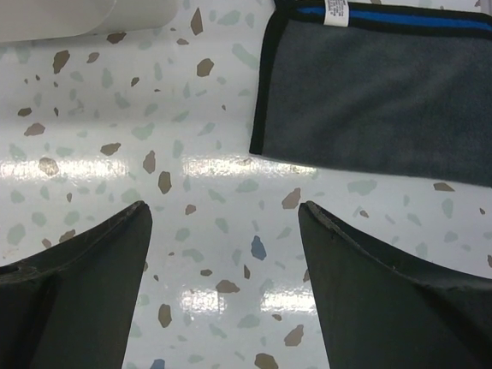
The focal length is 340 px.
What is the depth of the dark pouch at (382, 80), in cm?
31.1
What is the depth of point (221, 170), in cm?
30.7
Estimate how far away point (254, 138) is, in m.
0.296
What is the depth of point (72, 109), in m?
0.319
